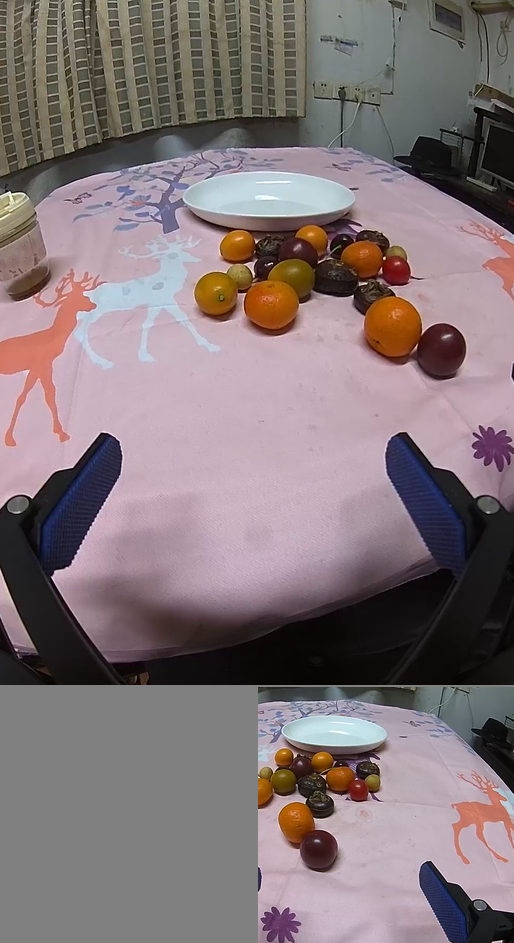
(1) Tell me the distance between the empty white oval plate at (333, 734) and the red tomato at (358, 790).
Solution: The estimated distance from the red tomato at (358, 790) to the empty white oval plate at (333, 734) is 283 millimeters.
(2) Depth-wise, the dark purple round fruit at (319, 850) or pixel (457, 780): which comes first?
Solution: Of the dark purple round fruit at (319, 850) and pixel (457, 780), the lower depth value goes to the dark purple round fruit at (319, 850).
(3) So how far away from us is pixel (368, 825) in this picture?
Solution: The distance between the lens and pixel (368, 825) is 247 millimeters.
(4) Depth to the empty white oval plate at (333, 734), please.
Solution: From where the picture was taken, the empty white oval plate at (333, 734) is about 473 millimeters away.
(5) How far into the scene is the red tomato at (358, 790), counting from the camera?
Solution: Looking through the camera, the red tomato at (358, 790) is about 274 millimeters away.
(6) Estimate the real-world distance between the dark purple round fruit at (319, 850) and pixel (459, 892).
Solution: Measured in 3D, the distance from the dark purple round fruit at (319, 850) to pixel (459, 892) is 131 millimeters.
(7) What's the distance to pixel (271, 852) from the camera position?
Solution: Along the camera's viewing axis, pixel (271, 852) is 186 millimeters out.
